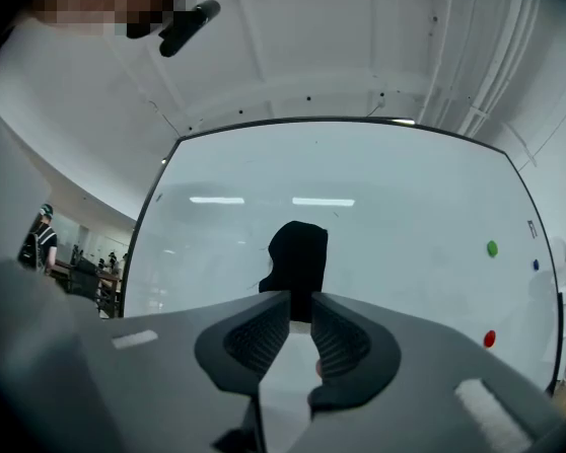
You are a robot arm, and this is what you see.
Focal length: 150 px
whats closer to the camera point 199,116 or point 317,135 Point 317,135
Give the depth of point 424,151 relative to the camera. 0.246 m
Quick one: depth of point 277,101? 1.918 m
Is it more than 0.8 m from the camera to point 170,175? Return a boolean. False
